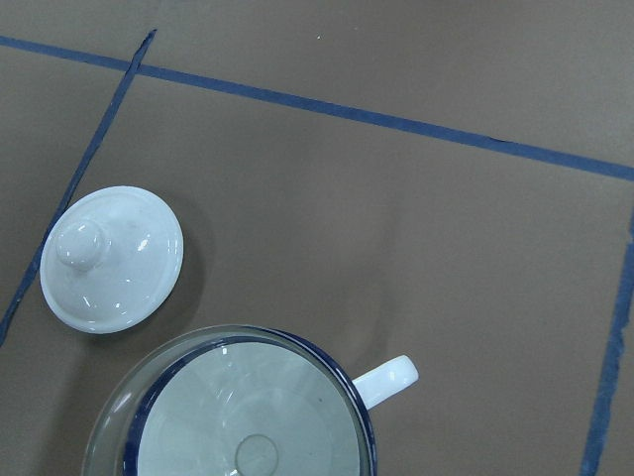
Roughly how far is the spot at (609, 239) from the cup at (388, 375) in the actual scene?
(A) 58.8 centimeters
(B) 32.0 centimeters
(C) 17.4 centimeters
-> C
depth from camera for the spot at (511, 314)
(A) 28.1 centimeters
(B) 15.5 centimeters
(C) 50.9 centimeters
-> A
From the camera, how far is the cup at (388, 375)?
(A) 36.7 centimeters
(B) 21.9 centimeters
-> B
